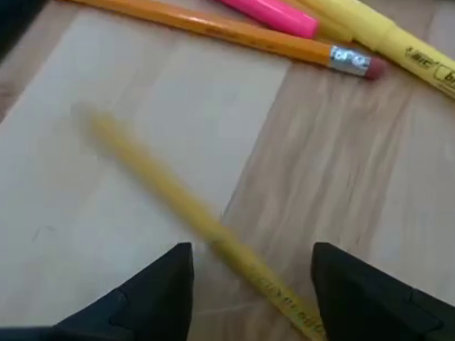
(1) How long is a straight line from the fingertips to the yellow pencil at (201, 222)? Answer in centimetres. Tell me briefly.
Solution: 2.2 cm, roughly.
